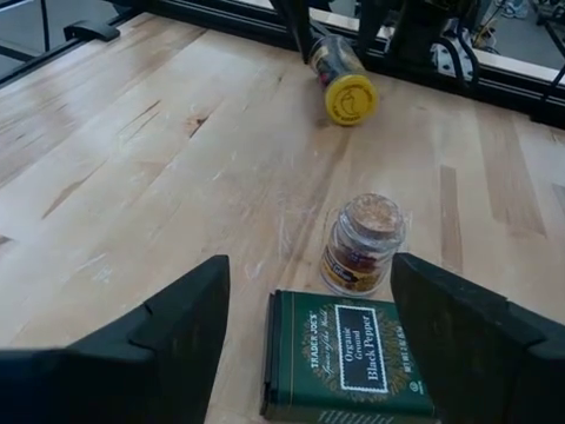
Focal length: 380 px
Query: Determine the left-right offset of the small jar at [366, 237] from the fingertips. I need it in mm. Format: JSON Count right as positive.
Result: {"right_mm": 39}
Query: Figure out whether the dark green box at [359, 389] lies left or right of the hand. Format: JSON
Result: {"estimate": "right"}
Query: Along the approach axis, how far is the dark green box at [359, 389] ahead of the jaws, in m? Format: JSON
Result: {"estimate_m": 0.034}
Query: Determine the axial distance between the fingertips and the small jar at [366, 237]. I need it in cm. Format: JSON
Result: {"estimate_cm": 9.4}
